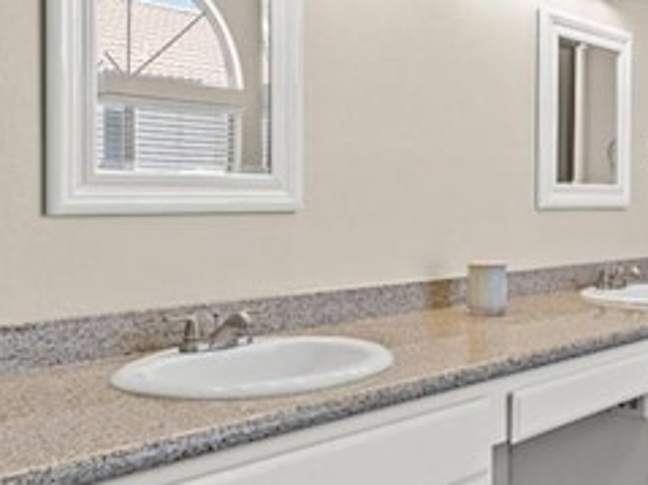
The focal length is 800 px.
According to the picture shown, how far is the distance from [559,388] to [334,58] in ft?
3.04

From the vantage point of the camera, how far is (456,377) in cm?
140

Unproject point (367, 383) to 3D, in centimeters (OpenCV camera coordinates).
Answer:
(8, 23, 132)

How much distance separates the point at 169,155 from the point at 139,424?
27.6 inches

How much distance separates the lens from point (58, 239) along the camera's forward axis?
1567mm

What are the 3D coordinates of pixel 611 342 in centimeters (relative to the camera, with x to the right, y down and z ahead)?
(64, 22, 171)

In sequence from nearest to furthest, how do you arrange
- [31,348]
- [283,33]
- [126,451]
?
[126,451] → [31,348] → [283,33]

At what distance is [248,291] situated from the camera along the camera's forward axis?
1802mm

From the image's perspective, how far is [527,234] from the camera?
2.38 metres

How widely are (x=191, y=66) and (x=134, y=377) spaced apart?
0.68 meters

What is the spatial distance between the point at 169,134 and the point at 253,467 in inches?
30.8

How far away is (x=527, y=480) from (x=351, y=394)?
126cm

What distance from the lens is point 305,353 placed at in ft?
5.48

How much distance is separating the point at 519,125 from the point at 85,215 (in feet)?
4.28

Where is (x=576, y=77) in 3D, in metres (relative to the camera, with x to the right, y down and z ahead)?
(0.84, -0.55, 2.52)

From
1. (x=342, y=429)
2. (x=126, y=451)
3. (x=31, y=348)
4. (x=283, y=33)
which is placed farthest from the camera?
(x=283, y=33)

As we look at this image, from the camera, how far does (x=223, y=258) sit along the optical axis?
1.77m

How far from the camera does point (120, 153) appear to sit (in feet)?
5.37

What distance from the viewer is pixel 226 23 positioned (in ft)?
5.77

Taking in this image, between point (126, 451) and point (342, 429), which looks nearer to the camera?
point (126, 451)

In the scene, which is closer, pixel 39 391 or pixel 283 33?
pixel 39 391

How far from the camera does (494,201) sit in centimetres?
228
